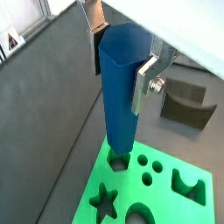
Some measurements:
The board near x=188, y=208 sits 246 mm from the camera.
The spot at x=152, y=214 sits 244 mm from the camera.
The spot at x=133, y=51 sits 129 mm from the camera.
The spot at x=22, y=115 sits 299 mm from the camera.
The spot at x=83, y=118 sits 409 mm from the camera.
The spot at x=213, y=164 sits 338 mm from the camera.
